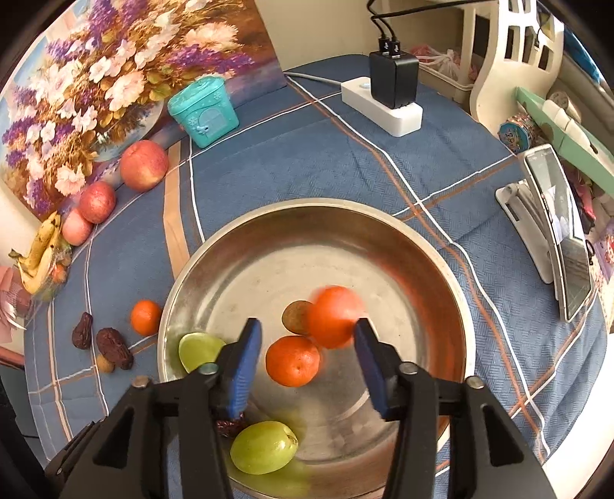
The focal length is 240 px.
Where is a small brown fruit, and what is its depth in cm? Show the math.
Pixel: (295, 314)
Edge pixels: (293, 332), (298, 300)
Size in pixels = sqrt((298 - 293)^2 + (332 - 300)^2) = 32 px
True size ≈ 2.2 cm
Depth = focal length * true size / size in pixels = 240 * 2.2 / 32 = 16.5 cm
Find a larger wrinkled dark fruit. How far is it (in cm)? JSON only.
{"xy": [118, 351], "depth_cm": 17.9}
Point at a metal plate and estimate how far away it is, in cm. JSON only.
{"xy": [269, 258], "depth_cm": 19.7}
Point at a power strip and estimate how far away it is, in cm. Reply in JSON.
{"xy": [399, 122], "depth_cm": 21.1}
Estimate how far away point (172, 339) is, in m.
0.165
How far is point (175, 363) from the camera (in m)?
0.159
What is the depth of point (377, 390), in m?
0.074
